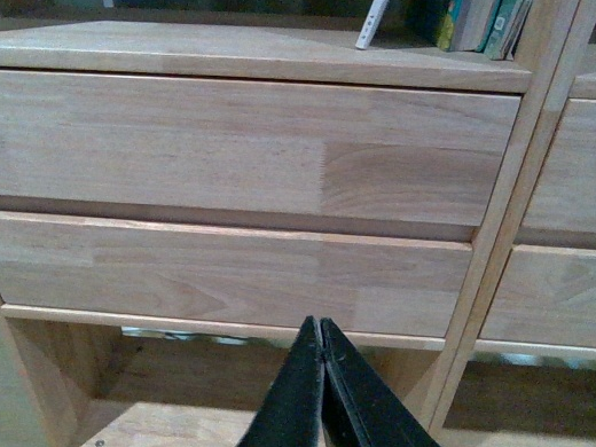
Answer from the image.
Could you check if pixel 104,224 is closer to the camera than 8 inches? nope
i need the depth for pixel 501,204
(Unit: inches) It's about 17.6 inches away.
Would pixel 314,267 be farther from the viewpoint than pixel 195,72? yep
